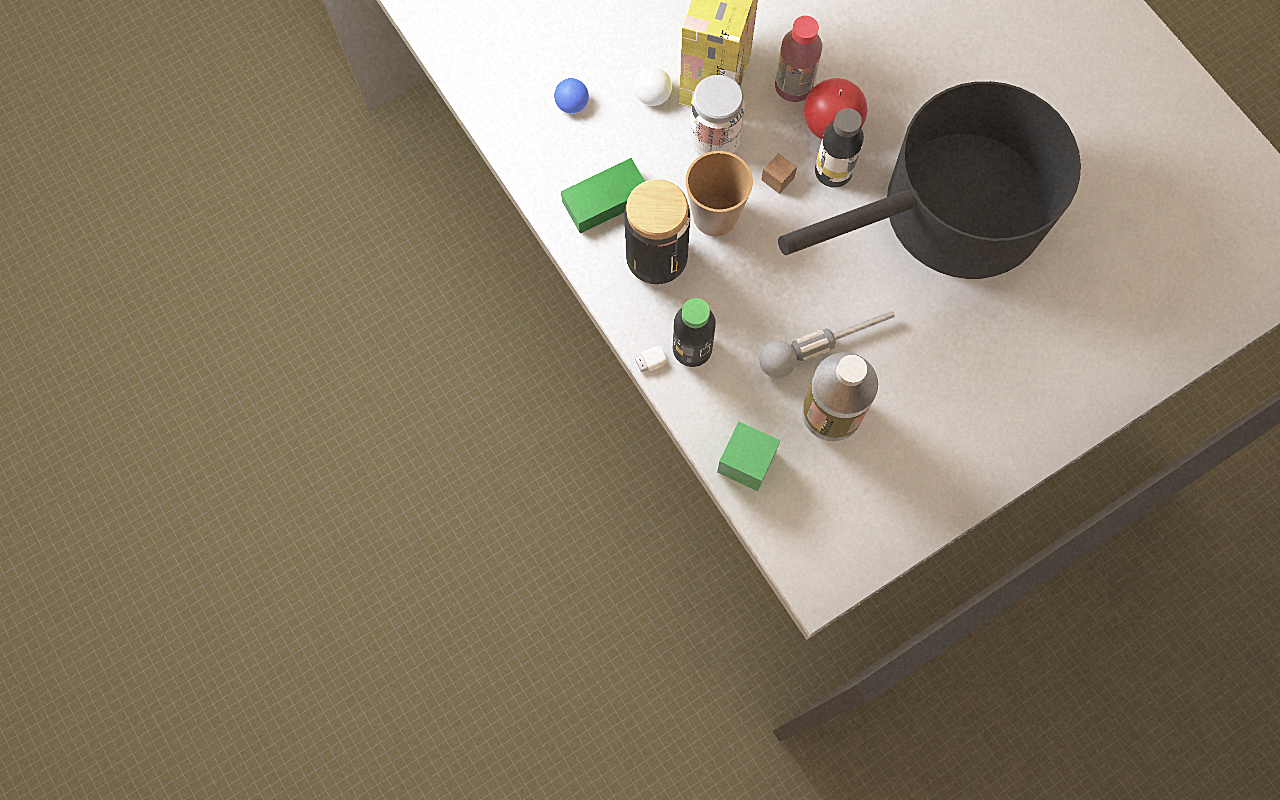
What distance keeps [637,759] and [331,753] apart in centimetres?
50.3

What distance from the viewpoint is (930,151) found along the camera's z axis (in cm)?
156.3

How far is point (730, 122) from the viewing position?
1485 mm

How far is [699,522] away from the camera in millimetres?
2212

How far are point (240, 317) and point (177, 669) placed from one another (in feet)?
2.077

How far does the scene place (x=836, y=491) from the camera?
4.727ft

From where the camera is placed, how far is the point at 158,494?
2.234 meters

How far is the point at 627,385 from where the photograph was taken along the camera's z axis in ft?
7.503

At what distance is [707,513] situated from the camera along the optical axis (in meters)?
2.216

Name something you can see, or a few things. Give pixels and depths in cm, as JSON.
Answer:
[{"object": "bottle", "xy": [839, 396], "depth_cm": 134.3}]

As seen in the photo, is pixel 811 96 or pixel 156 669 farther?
pixel 156 669

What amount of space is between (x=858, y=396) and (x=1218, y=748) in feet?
3.892

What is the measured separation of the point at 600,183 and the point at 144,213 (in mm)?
1242

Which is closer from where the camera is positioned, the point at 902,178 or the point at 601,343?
the point at 902,178

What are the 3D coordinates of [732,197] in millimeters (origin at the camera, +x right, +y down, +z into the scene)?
(111, -243, 1532)

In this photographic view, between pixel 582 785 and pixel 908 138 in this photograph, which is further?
pixel 582 785

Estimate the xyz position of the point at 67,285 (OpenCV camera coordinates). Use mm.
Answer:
(-1054, -211, 2354)

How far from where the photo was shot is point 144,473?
7.368 ft
